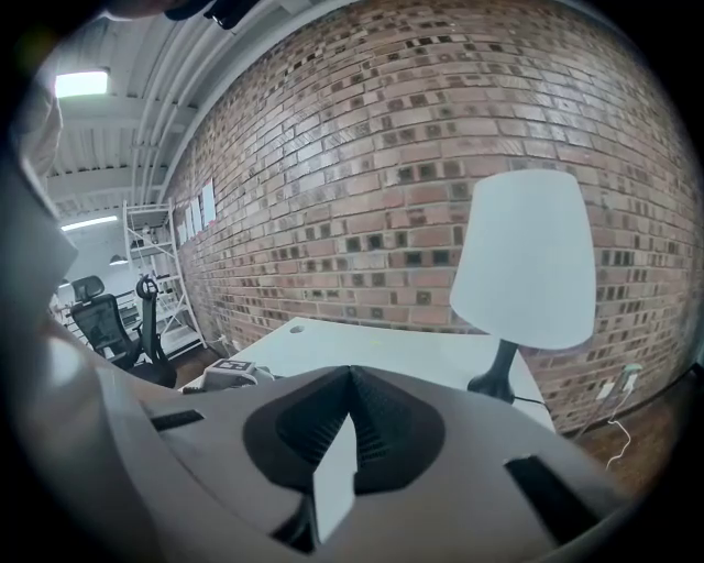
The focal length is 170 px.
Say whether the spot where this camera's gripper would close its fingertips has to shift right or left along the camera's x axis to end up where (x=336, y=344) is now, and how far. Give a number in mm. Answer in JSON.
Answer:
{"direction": "left", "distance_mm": 36}

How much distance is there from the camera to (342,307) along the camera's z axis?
0.602m

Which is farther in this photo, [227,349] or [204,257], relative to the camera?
[227,349]

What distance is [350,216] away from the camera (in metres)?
0.506

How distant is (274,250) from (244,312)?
0.535m

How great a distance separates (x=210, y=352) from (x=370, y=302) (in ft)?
7.179

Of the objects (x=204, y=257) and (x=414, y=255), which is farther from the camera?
(x=204, y=257)

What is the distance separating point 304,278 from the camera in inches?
25.41

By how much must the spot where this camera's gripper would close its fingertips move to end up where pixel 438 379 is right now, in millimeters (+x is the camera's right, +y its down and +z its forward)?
(198, 164, 197)

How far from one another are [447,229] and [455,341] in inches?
12.28

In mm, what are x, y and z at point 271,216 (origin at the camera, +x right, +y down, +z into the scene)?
(-336, -273, 641)

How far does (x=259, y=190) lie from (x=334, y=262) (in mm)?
495

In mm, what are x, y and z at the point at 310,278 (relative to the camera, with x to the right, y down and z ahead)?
(-153, -5, 631)

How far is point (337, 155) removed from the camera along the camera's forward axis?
464mm

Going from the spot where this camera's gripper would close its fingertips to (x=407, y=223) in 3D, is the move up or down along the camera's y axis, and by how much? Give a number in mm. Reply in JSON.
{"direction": "up", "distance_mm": 212}

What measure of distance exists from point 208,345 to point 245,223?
194.4 cm

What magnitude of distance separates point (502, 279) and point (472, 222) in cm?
8.7

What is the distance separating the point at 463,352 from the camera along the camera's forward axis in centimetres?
35.9

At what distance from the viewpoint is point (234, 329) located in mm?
1076

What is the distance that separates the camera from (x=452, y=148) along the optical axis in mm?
330

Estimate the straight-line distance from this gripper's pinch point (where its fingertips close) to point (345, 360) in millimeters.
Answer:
350

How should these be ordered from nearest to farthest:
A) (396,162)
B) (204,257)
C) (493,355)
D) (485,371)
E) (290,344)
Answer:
(485,371) < (493,355) < (396,162) < (290,344) < (204,257)

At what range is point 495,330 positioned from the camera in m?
0.135

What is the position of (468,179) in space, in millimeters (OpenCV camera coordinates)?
(306, -261, 339)

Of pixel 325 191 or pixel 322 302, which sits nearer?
pixel 325 191

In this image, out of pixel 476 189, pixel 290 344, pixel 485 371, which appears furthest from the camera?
pixel 290 344

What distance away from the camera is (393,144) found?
1.280 feet
